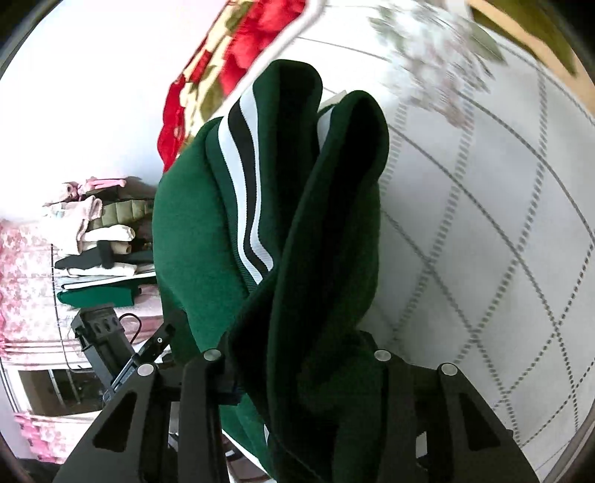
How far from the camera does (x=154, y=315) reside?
1.530m

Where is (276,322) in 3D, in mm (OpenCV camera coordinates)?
(-6, 21, 66)

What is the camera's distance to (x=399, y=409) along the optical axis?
50mm

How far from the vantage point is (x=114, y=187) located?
1316mm

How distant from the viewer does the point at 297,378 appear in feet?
0.224

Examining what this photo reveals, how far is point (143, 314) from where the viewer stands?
1.468 metres

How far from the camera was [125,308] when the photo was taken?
1369 millimetres

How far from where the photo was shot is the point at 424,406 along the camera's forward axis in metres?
0.059

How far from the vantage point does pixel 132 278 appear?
4.647ft

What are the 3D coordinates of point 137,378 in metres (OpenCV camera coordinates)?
(-0.059, 0.047, 0.059)

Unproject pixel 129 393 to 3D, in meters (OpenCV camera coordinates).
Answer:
(-0.058, 0.049, 0.052)

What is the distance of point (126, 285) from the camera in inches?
55.56
